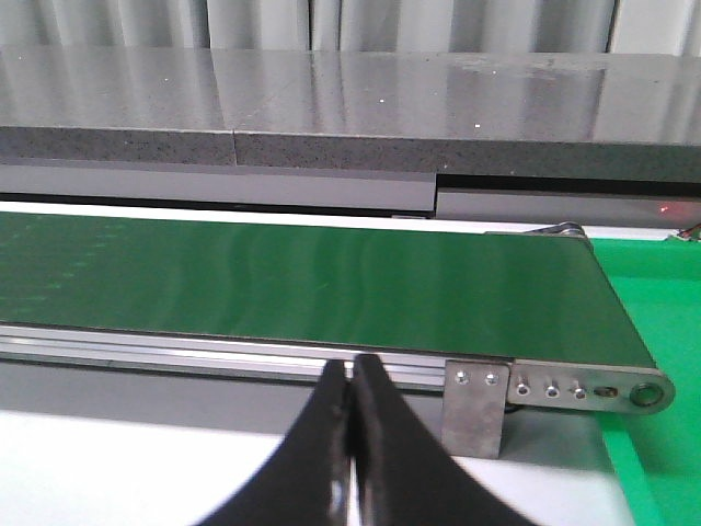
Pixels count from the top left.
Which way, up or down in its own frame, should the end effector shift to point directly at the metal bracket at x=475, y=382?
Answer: down
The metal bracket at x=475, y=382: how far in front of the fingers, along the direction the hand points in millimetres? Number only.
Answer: 153
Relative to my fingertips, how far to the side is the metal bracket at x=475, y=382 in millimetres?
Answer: right by 66
